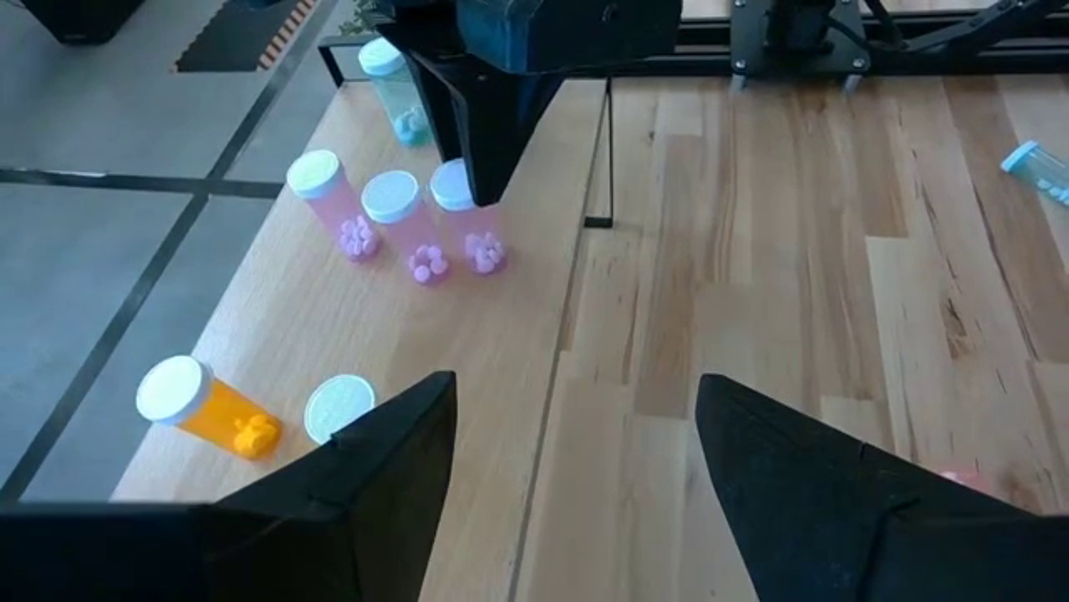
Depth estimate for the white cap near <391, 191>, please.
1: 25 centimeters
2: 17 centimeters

1

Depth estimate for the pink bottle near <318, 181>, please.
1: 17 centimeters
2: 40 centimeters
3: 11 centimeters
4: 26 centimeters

4

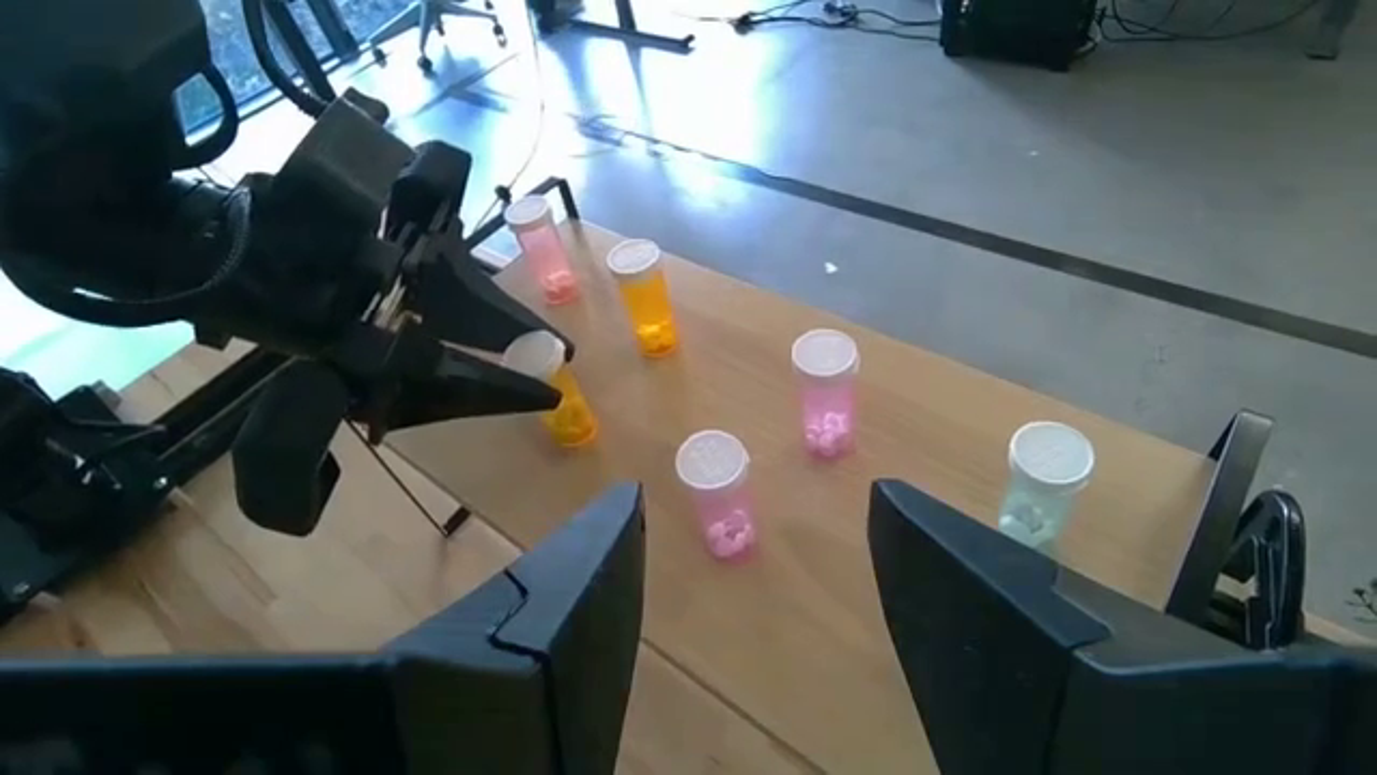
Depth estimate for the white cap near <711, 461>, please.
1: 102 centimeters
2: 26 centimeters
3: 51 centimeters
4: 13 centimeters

2

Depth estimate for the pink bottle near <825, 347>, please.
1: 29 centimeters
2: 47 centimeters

1

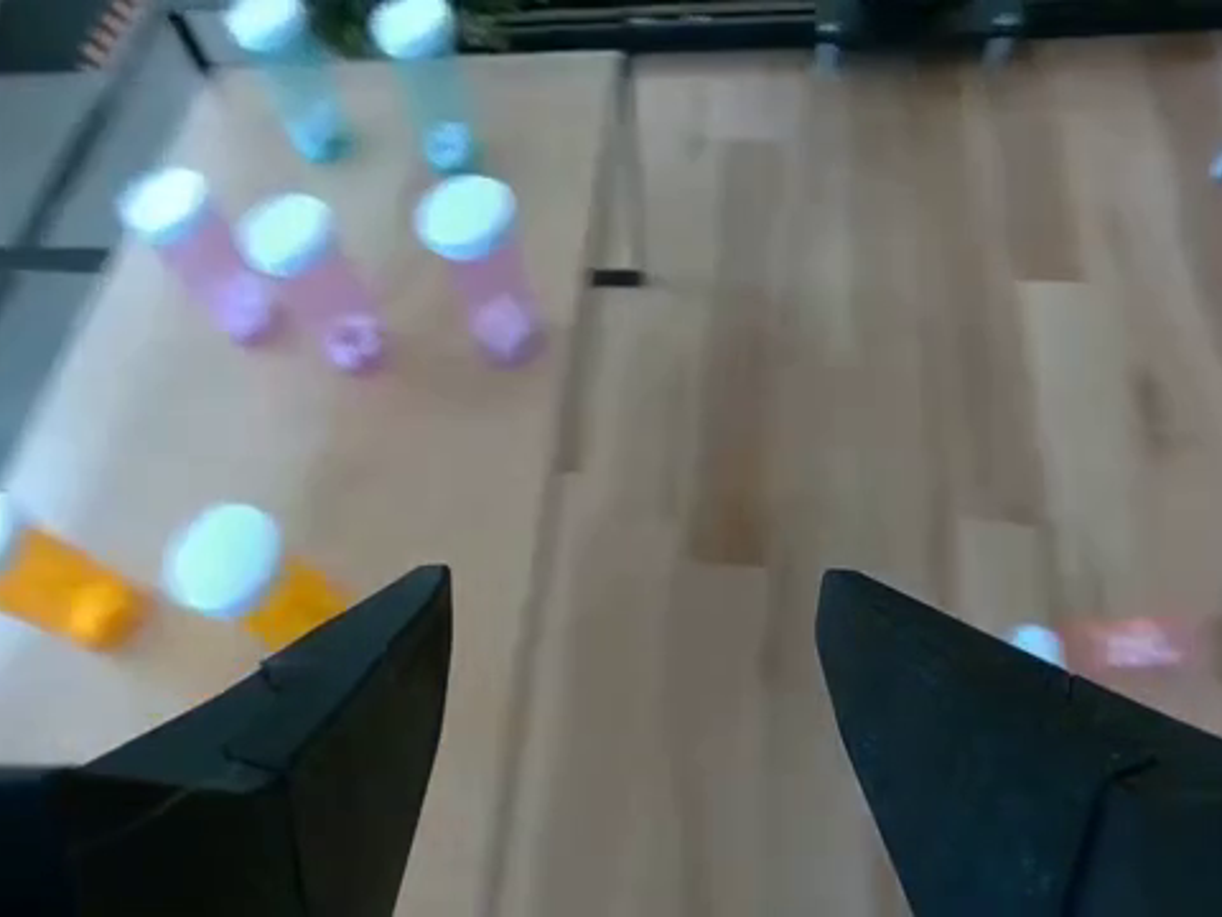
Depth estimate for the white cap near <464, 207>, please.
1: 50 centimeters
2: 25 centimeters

2

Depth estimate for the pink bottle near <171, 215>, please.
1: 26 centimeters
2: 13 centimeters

1

